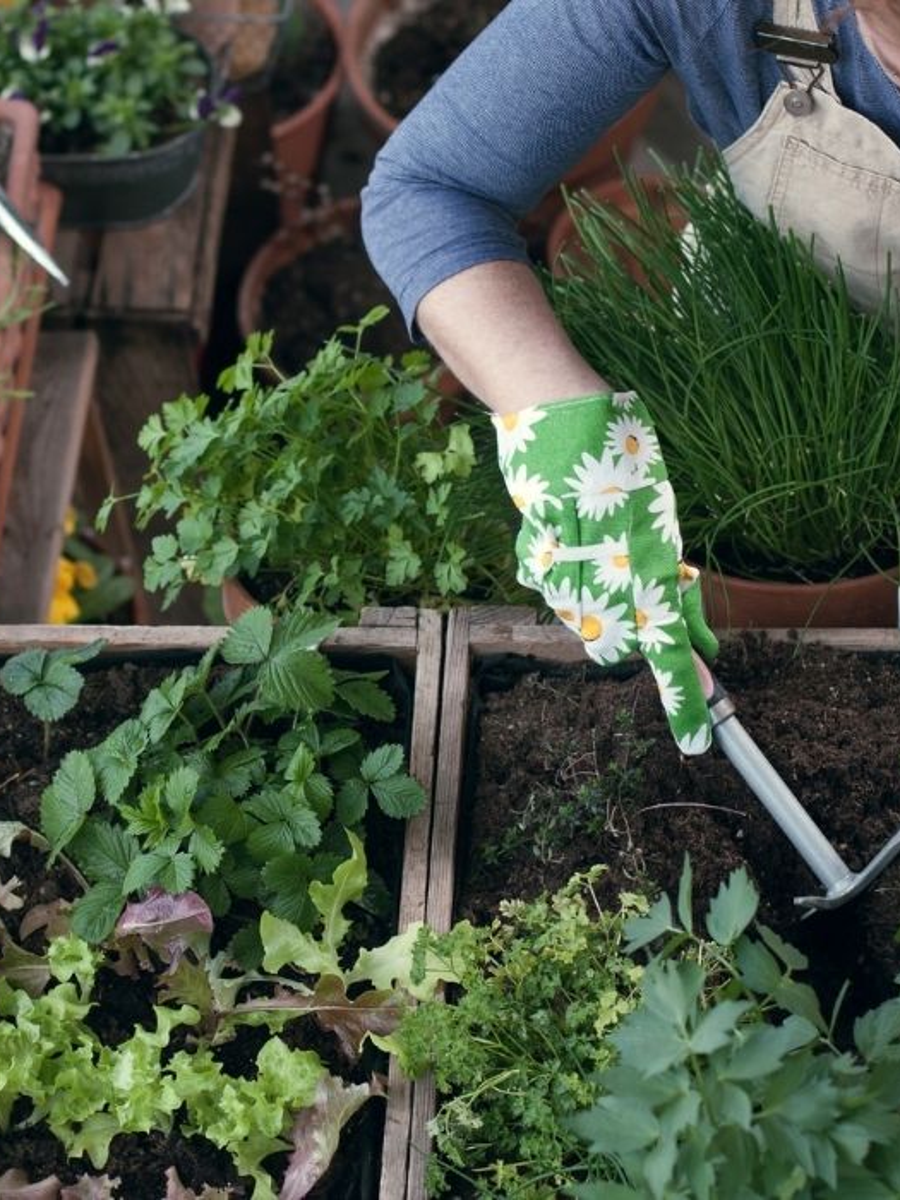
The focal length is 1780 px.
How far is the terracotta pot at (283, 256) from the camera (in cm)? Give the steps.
Edges: (354, 198), (236, 321)
Real span ≈ 26.9 cm
Span in pixels = √((354 - 236)² + (321 - 198)²) = 170 px
Distance = focal length × real span / span in pixels = 1780 × 26.9 / 170 = 281.7 cm
